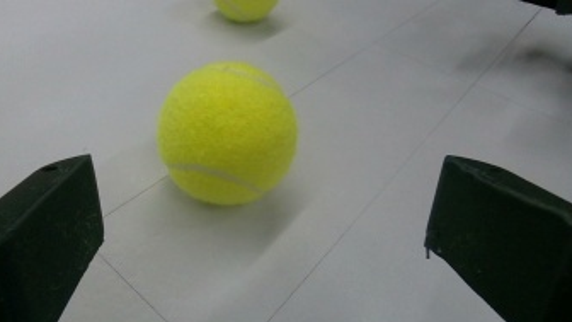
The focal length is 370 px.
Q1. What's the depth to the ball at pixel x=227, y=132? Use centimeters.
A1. around 14.7 cm

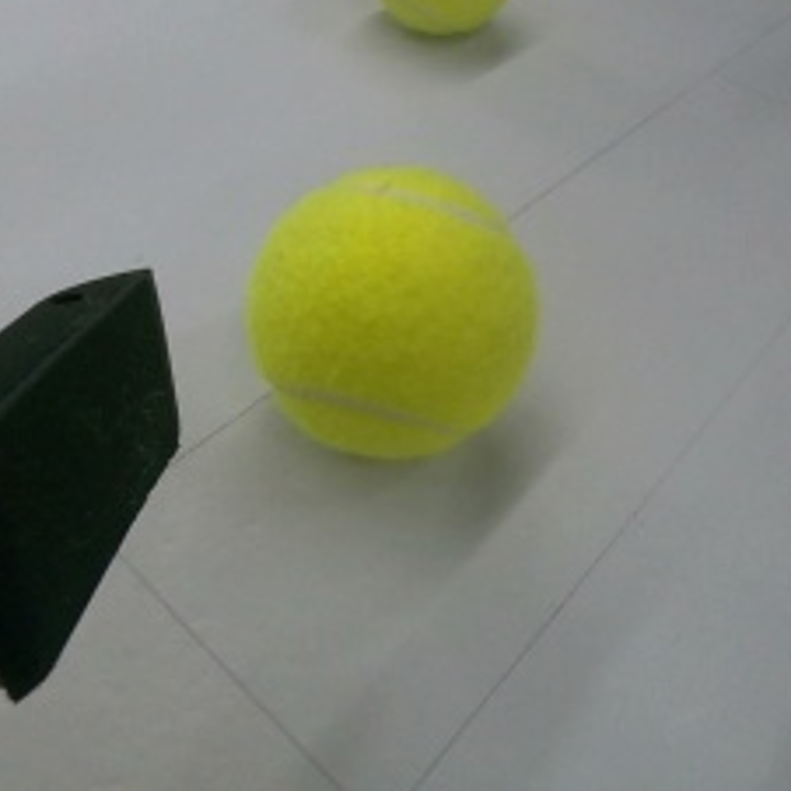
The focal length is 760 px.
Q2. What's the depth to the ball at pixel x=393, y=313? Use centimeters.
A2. around 14.7 cm

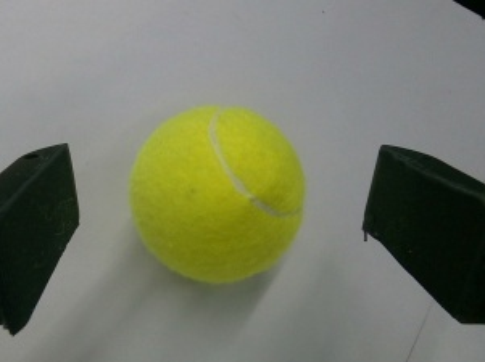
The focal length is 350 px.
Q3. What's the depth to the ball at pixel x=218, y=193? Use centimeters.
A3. around 10.4 cm

